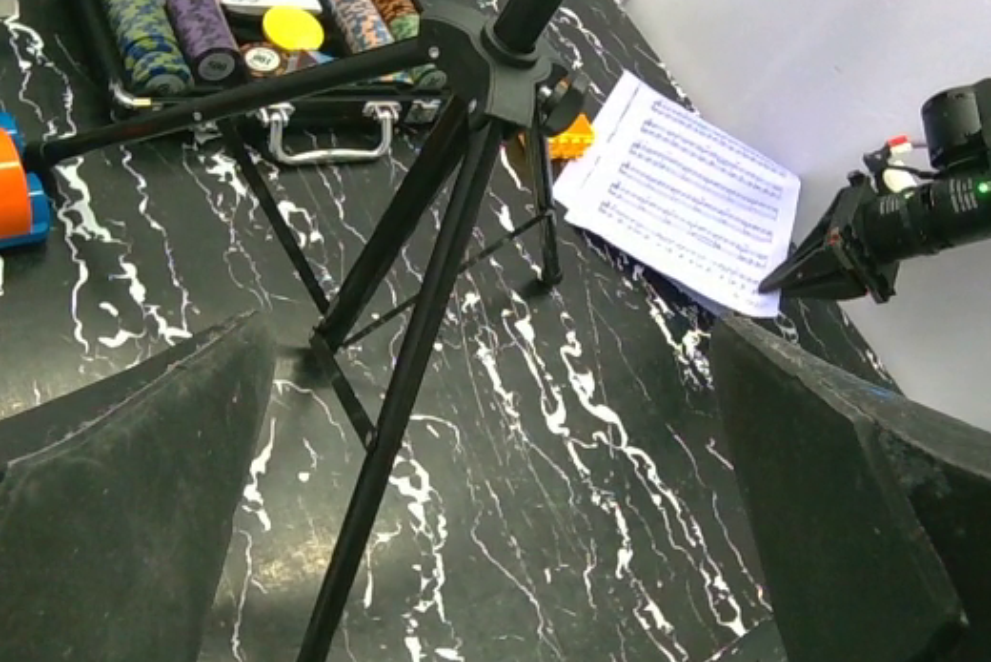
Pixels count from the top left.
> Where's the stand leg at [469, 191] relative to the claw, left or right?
Left
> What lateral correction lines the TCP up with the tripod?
0.4 centimeters to the right
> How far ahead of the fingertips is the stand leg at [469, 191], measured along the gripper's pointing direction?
~13.0 centimeters
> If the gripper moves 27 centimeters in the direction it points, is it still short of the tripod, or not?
No
